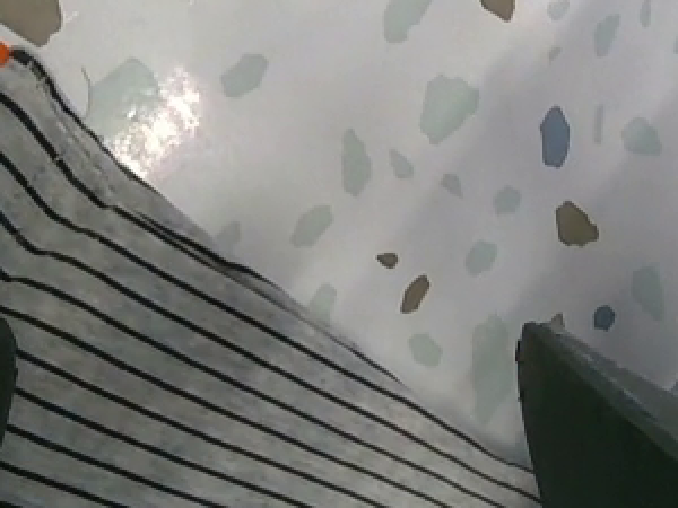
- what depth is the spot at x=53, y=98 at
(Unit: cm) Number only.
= 15.2
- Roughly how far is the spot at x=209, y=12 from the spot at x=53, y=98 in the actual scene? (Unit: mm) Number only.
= 35
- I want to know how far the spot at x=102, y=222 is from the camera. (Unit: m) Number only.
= 0.161
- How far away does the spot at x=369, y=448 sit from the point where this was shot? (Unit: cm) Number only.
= 20.8
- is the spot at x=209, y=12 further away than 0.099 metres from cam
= yes
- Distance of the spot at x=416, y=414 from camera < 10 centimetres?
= no
